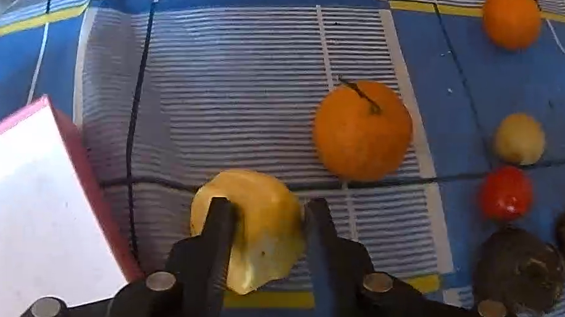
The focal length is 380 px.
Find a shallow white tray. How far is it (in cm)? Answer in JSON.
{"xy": [10, 223], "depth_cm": 14.6}
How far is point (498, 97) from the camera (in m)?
0.184
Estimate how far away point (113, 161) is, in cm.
15.4
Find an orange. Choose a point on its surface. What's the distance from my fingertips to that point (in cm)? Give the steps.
Where the fingertips would meet: pixel (265, 208), depth ≈ 13.1 cm
Orange: pixel (363, 128), depth ≈ 13.9 cm
Ahead = object depth − fingertip depth = 13.9 − 13.1 = 0.8 cm
Right of the fingertips ≈ 3.7 cm
Down from the fingertips ≈ -2.8 cm
Straight-line distance = √(ahead² + right² + down²) = √(0.8² + 3.7² + (-2.8)²) = 4.7 cm
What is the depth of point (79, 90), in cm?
17.7
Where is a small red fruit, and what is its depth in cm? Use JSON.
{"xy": [507, 192], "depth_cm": 13.6}
